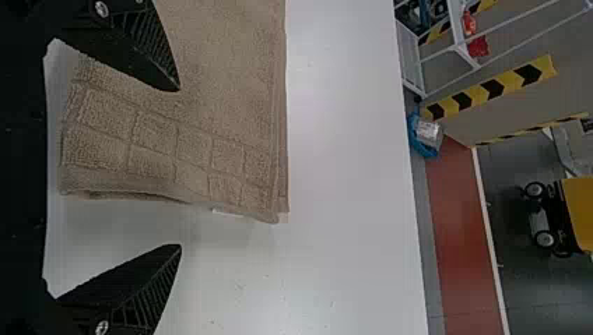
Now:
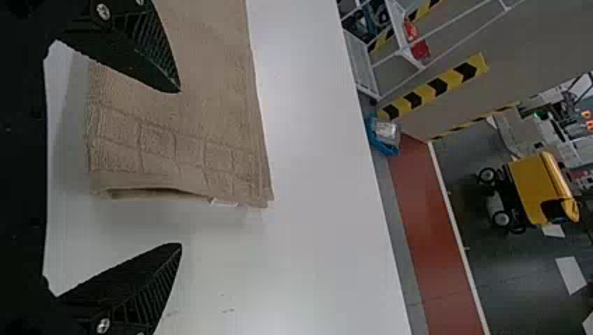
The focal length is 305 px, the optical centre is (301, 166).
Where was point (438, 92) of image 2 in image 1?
[492, 95]
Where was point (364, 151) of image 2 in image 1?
[403, 159]
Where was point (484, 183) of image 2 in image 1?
[530, 198]
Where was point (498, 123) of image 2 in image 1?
[555, 134]
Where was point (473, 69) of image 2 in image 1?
[537, 72]
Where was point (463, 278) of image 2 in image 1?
[492, 297]
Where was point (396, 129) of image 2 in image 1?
[439, 130]
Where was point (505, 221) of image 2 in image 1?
[549, 242]
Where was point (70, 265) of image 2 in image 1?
hidden
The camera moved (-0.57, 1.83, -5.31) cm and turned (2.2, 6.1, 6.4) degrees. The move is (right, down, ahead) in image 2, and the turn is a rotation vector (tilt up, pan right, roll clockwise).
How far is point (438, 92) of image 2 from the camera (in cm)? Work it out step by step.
Same point in image 1: (492, 95)
Lens distortion: small
Without the rotation = (492, 95) rotated by (-2.2, -6.1, -6.4) degrees = (440, 93)
Disparity in x = 440 - 438 = 2 px, too small to triangulate
Estimated depth ≈ 210.2 cm
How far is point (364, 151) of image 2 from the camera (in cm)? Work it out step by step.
Same point in image 1: (403, 159)
Lens distortion: small
Without the rotation = (403, 159) rotated by (-2.2, -6.1, -6.4) degrees = (367, 162)
Disparity in y = 162 - 151 = 11 px
Pixels from centre = 162 - 166 = -4 px
Depth = (focal length · move down - pixels from centre · move ahead) / disparity = (305 · 1.83 - (-4) · (-5.31)) / 11 = (558.15 - 21.24) / 11 = 536.91 / 11 = 48.8 cm
